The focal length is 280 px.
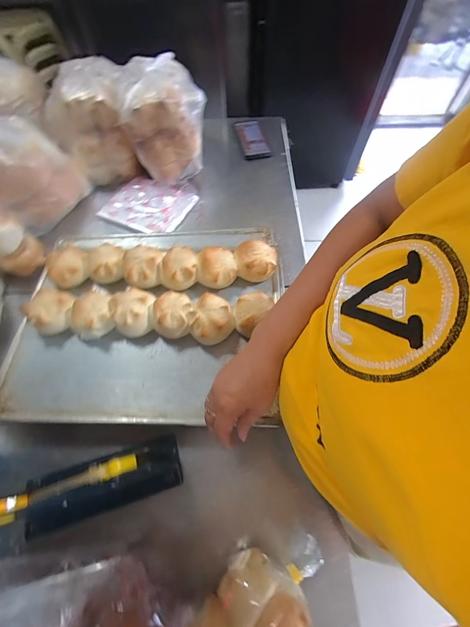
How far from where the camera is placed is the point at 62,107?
60.3cm

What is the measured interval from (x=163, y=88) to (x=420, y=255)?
62.7 cm

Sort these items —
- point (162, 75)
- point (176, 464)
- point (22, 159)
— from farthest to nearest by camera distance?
point (162, 75) > point (22, 159) > point (176, 464)

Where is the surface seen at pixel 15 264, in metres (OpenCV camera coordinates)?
(-0.420, -0.093, 0.542)

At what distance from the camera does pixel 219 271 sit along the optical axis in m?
0.498

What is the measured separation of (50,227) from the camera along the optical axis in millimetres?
636

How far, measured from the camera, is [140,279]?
0.499 metres

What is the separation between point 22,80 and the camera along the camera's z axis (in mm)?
666

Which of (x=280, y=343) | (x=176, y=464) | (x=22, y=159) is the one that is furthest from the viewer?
(x=22, y=159)

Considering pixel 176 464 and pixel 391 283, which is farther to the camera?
pixel 176 464

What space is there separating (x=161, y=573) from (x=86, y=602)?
0.298ft

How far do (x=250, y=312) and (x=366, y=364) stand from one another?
26.6 centimetres

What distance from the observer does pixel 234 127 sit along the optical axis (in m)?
0.802

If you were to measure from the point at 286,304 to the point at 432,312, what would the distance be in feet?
0.594

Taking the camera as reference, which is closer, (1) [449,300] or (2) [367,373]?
(1) [449,300]

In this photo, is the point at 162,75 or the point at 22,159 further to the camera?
the point at 162,75

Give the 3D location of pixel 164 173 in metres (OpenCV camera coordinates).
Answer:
(-0.172, -0.339, 0.686)

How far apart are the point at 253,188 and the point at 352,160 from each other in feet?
3.752

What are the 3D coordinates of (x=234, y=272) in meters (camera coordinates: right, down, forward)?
(0.000, -0.073, 0.506)

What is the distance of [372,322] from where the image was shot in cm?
19.7

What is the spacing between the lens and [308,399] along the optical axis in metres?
0.265

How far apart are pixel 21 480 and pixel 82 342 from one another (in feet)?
0.742

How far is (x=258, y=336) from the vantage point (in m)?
0.334
